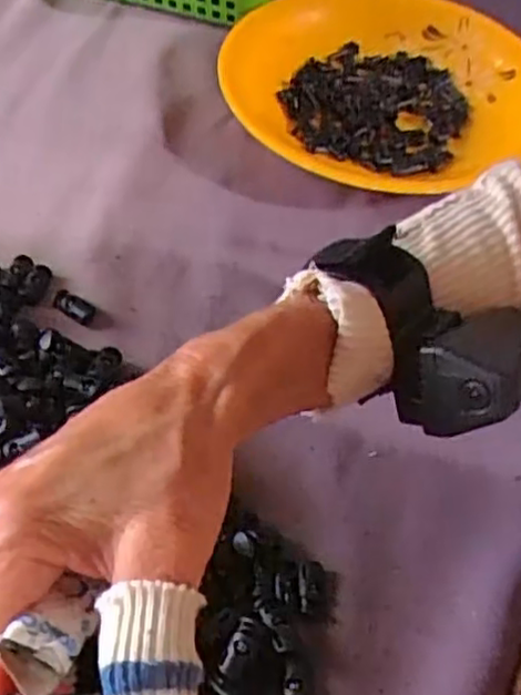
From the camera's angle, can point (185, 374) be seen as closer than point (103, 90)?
Yes

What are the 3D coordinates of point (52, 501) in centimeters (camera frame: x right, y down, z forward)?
(-5.6, 4.2, 19.6)

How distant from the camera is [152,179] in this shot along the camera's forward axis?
1.784 feet

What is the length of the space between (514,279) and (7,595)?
23.9 cm

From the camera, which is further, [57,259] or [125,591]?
[57,259]

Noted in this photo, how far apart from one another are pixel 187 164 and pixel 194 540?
1.344ft

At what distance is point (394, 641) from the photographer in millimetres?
359

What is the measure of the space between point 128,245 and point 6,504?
0.321 m

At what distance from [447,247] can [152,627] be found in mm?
205

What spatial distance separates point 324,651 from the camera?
0.351m

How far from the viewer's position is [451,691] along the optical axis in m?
0.346

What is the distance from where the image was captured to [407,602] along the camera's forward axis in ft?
1.220

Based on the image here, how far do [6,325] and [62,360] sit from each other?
1.81 inches

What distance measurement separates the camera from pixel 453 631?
0.363 m

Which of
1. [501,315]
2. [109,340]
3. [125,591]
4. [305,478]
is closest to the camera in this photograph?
[125,591]

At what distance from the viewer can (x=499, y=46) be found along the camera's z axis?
0.634 meters

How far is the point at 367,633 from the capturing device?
359 mm

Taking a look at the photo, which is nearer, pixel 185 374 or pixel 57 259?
pixel 185 374

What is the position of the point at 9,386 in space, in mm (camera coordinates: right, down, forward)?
(-133, 21, 382)

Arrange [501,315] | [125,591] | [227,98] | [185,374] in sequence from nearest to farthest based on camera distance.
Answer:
1. [125,591]
2. [185,374]
3. [501,315]
4. [227,98]

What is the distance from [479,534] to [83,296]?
0.883 ft

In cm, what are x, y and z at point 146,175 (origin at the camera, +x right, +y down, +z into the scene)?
(-8.4, -12.5, 54.7)

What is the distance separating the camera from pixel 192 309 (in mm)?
474
